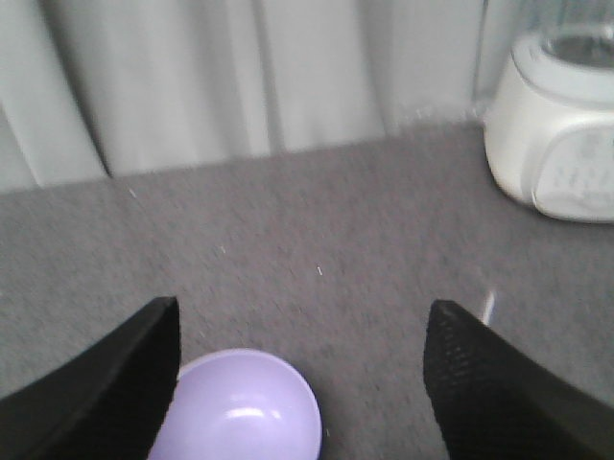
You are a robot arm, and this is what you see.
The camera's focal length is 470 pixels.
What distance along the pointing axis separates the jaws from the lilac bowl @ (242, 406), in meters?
About 0.224 m along the axis.
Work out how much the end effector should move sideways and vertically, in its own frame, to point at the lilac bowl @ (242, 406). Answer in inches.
Shift 2.0 in to the left and 9.2 in down.
